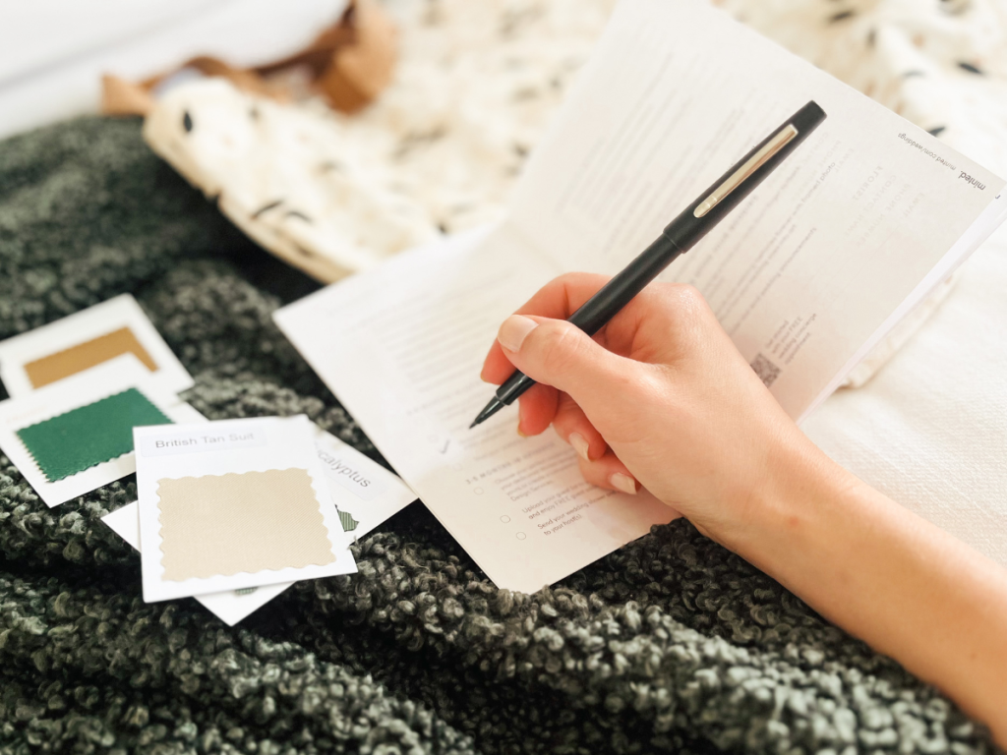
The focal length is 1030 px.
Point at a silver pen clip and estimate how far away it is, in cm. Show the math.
Pixel: (746, 170)
Opposite edges: (693, 215), (794, 127)
Apparent size = sqrt((794 - 693)^2 + (215 - 127)^2) = 134 px
Actual size ≈ 4.1 cm
Depth = focal length * actual size / apparent size = 1030 * 4.1 / 134 = 31.5 cm
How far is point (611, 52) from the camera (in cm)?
38.0
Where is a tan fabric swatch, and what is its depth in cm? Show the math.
Pixel: (240, 523)
Opposite edges: (161, 528), (323, 519)
Apparent size = sqrt((323 - 161)^2 + (528 - 519)^2) = 162 px
Actual size ≈ 4.7 cm
Depth = focal length * actual size / apparent size = 1030 * 4.7 / 162 = 29.9 cm
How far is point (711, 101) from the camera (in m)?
0.354
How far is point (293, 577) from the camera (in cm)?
29.1
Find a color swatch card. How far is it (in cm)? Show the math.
Pixel: (349, 498)
Opposite edges: (138, 550), (397, 477)
Apparent size = sqrt((397 - 138)^2 + (550 - 477)^2) = 269 px
Actual size ≈ 8.3 cm
Depth = focal length * actual size / apparent size = 1030 * 8.3 / 269 = 31.8 cm
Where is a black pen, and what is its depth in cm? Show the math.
Pixel: (678, 237)
Opposite edges: (469, 427), (823, 110)
Apparent size = sqrt((823 - 469)^2 + (427 - 110)^2) = 475 px
Actual size ≈ 14.6 cm
Depth = focal length * actual size / apparent size = 1030 * 14.6 / 475 = 31.7 cm
